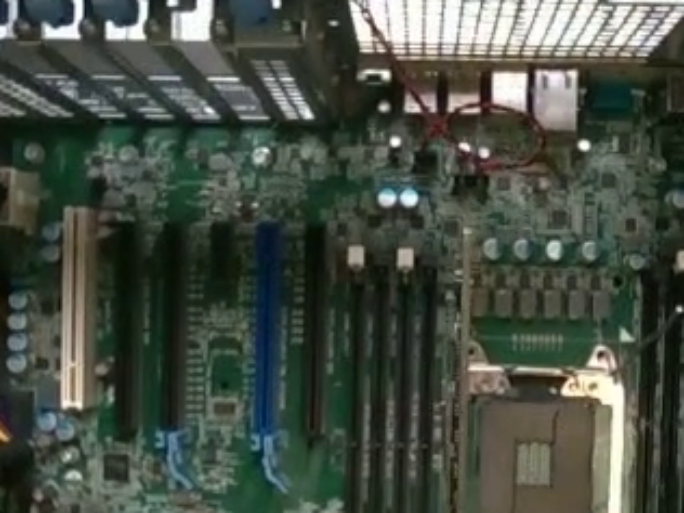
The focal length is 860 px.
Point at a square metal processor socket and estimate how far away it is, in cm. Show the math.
Position in the image: (535, 446)
Edge pixels: (478, 464), (593, 467)
Span in pixels = sqrt((593 - 478)^2 + (467 - 464)^2) = 115 px
Actual span ≈ 5.0 cm
Distance from the camera = focal length * actual span / span in pixels = 860 * 5.0 / 115 = 37.4 cm
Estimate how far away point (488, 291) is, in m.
0.37
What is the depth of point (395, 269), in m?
0.37
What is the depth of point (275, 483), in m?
0.36
